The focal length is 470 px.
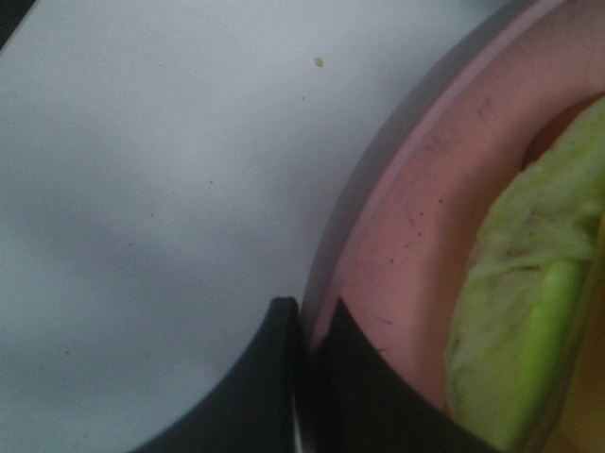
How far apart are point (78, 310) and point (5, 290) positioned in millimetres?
27

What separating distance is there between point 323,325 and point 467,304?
0.157 ft

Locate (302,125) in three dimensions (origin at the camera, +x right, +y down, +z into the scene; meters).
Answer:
(0.000, -0.036, 0.202)

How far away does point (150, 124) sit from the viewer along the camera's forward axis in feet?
0.597

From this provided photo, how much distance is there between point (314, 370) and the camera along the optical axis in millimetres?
98

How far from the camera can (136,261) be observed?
0.644 ft

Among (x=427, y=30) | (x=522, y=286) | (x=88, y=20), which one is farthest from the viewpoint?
(x=427, y=30)

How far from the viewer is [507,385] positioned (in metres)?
0.116

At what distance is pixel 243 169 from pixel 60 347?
105 millimetres

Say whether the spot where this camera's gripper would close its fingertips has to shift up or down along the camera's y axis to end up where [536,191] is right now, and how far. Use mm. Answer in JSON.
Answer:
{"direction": "up", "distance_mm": 36}

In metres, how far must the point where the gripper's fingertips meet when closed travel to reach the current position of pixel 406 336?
0.030

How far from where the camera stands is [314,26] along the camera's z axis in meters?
0.191

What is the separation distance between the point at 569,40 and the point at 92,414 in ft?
0.744

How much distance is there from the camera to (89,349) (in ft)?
0.662

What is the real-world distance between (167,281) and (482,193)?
0.447ft

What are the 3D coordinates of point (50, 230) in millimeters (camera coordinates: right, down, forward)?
(-96, 8, 182)

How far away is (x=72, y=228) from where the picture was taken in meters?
0.184

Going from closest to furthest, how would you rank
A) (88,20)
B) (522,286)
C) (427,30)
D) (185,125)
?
(522,286) < (88,20) < (185,125) < (427,30)

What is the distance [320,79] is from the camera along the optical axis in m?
0.198

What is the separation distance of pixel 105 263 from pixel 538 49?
0.168m

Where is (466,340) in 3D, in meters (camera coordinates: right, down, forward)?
(0.043, 0.034, 0.124)

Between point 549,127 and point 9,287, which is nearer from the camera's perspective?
point 549,127

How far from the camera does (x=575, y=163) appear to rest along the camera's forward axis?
0.382ft

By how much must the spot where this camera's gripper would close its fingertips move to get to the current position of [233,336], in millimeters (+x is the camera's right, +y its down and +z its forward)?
(-32, 29, 103)

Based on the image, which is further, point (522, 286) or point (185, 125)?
point (185, 125)

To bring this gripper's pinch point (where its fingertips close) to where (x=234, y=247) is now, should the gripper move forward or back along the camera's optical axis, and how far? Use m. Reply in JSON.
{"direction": "forward", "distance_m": 0.088}

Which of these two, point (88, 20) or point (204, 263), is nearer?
point (88, 20)
